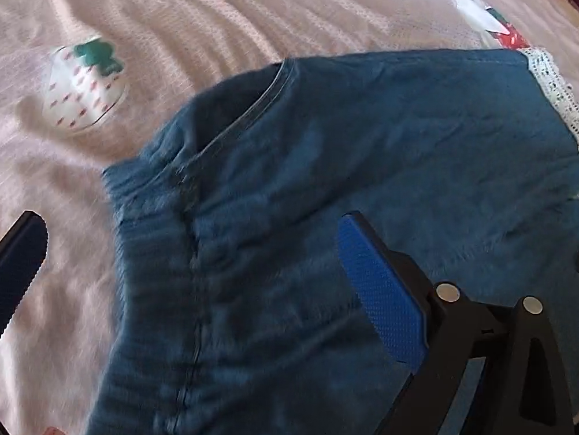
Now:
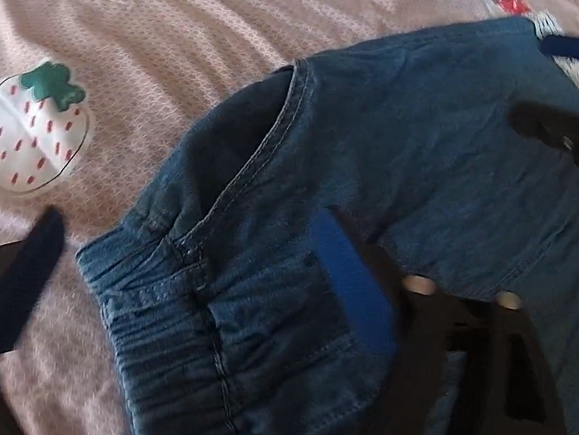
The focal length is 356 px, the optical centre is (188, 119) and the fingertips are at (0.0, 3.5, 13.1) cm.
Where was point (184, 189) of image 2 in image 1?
[186, 132]
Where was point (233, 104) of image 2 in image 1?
[231, 84]
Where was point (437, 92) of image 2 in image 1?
[411, 101]
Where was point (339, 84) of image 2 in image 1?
[318, 80]
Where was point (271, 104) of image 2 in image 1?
[260, 87]
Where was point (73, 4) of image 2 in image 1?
out of view
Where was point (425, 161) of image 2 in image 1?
[387, 151]
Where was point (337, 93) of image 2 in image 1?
[315, 86]
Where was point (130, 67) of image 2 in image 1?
[160, 51]
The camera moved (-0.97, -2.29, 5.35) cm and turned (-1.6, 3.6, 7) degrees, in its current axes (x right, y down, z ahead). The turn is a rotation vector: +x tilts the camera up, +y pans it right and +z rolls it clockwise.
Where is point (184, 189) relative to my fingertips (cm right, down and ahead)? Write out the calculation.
Match in image 1: (186, 132)
Lens distortion: small
Corrected for the turn = (186, 132) rotated by (1.6, -3.6, -7) degrees = (165, 124)
Parallax in y = 124 - 189 = -65 px
Pixels from centre = 124 - 119 = 5 px
Depth = (focal length · move down - pixels from centre · move ahead) / parallax = (356 · (-2.29) - 5 · 5.35) / (-65) = (-815.24 - 26.75) / (-65) = -841.99 / (-65) = 13.0 cm
Right of the camera = (x - centre x) · depth / focal length = (184 - 188) · 13.0 / 356 = -0.1 cm
Down from the camera = (y - centre y) · depth / focal length = (189 - 119) · 13.0 / 356 = 2.6 cm
From the fingertips = (right, down, depth) - fingertips = (-0.1, 2.6, 13.0) - (0.0, 3.5, 13.1) = (-0.1, -0.9, -0.1) cm
Would closing now pinch that exact spot? yes
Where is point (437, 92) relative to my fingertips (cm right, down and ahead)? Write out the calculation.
Match in image 1: (411, 101)
Lens distortion: too large to triangulate
Depth ≈ 18.4 cm
Right of the camera ≈ 15.7 cm
Down from the camera ≈ -1.7 cm
From the fingertips = (right, down, depth) - fingertips = (15.7, -1.7, 18.4) - (0.0, 3.5, 13.1) = (15.7, -5.2, 5.3) cm
Would closing now pinch that exact spot? no
